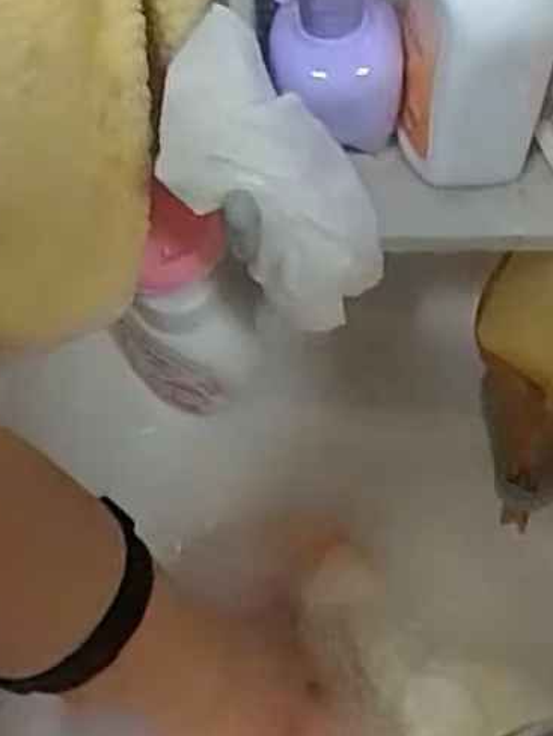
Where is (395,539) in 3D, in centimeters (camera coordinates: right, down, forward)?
(6.6, 9.5, 59.2)

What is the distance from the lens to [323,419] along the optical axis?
61.0 centimetres

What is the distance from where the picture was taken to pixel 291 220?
1.238 ft

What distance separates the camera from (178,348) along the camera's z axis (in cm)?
52.1

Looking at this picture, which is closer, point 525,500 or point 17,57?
point 17,57

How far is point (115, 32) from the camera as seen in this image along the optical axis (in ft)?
1.27

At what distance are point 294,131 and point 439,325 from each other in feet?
0.76

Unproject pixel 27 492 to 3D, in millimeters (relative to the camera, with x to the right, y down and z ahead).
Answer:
(-99, 49, 404)

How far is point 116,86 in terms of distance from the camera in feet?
1.31

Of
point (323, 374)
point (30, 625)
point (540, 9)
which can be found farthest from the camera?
point (323, 374)

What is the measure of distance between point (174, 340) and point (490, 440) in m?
0.18

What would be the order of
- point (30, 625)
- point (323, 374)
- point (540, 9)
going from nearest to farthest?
point (540, 9) < point (30, 625) < point (323, 374)

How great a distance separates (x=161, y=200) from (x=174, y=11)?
81 mm

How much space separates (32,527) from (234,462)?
0.22 m

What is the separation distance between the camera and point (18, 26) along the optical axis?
37.1 centimetres

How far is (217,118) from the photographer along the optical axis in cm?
37.5

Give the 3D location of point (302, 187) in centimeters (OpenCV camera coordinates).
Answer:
(1.0, -7.1, 39.0)

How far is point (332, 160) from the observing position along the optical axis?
0.40 metres

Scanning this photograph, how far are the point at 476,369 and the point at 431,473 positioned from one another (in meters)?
0.06

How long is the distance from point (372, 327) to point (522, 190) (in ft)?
0.56

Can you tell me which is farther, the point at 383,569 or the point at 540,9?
the point at 383,569

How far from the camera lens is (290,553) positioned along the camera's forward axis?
59.9cm
